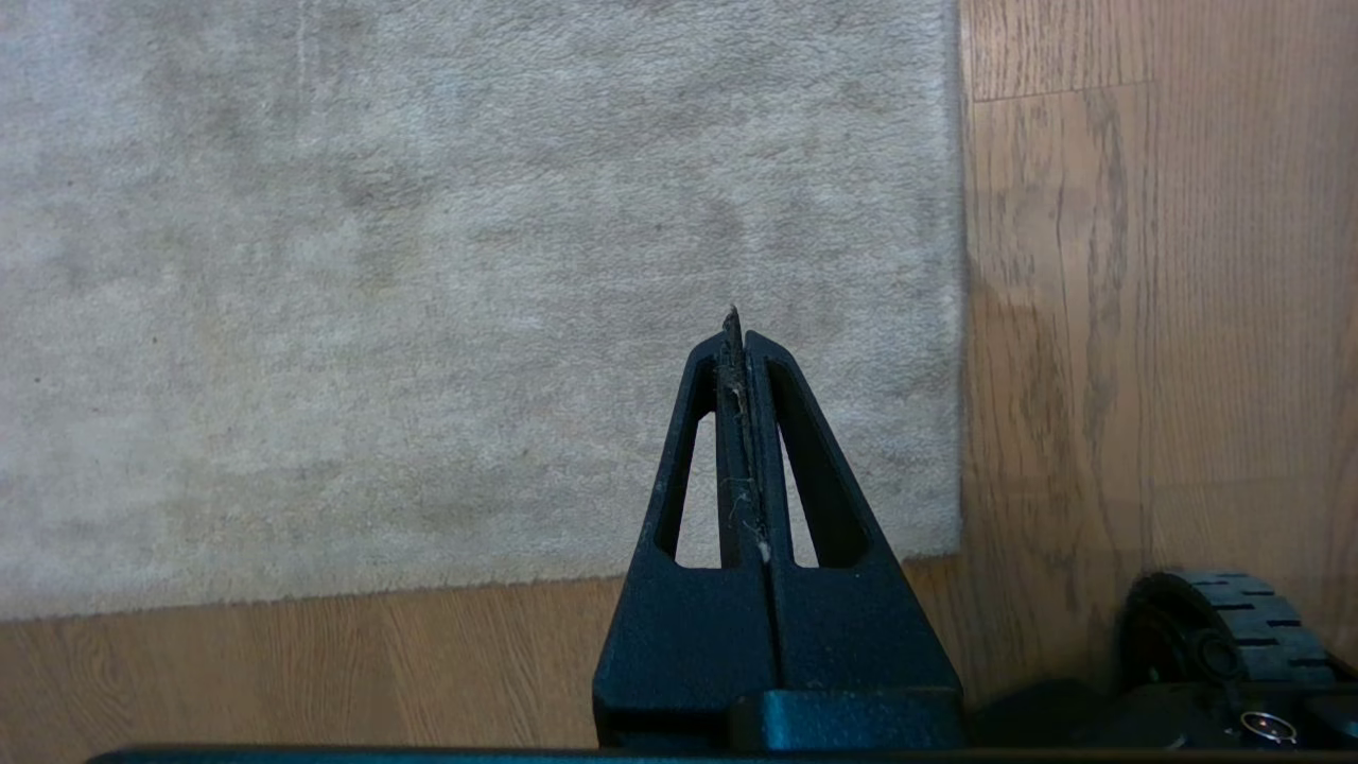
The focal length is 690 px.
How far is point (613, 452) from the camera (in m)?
0.541
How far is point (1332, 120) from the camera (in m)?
0.470
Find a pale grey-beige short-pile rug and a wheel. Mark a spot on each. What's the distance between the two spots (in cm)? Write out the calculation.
Pale grey-beige short-pile rug: pixel (394, 224), depth ~ 52.2 cm
Wheel: pixel (1209, 629), depth ~ 44.5 cm
Offset in the image plane ~ 63.4 cm
Depth offset = 52.2 - 44.5 = 7.7 cm
Straight-line distance = sqrt(offset in the image plane**2 + depth offset**2) = sqrt(63.4**2 + 7.7**2) = 63.9 cm
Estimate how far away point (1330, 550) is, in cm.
52.2
